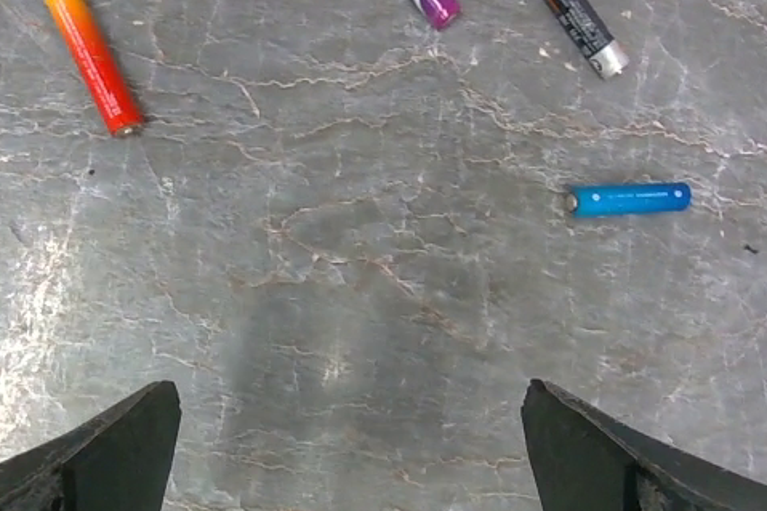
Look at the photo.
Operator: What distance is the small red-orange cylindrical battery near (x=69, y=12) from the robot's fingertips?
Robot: Something like 13.7 cm.
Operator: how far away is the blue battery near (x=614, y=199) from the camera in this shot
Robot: Depth: 21.0 cm.
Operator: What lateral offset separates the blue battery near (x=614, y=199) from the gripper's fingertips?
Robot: Maybe 9.0 cm right.
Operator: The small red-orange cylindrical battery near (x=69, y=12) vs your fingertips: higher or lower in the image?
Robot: The small red-orange cylindrical battery near (x=69, y=12) is higher in the image.
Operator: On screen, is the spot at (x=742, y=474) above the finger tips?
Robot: No.
